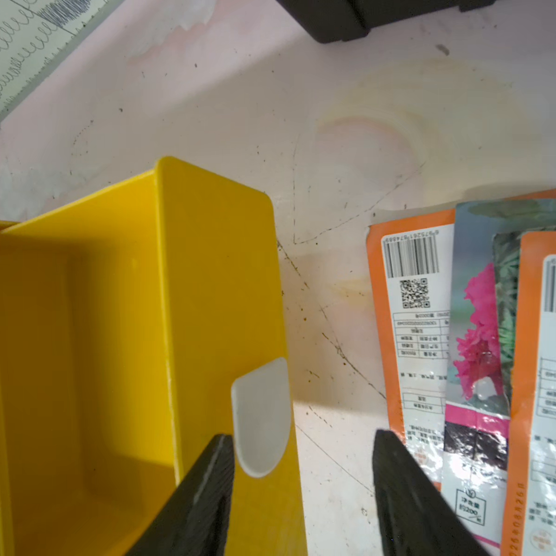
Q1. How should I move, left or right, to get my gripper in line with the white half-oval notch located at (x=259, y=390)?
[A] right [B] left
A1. B

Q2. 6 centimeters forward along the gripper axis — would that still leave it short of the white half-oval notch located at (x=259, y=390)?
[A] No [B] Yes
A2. A

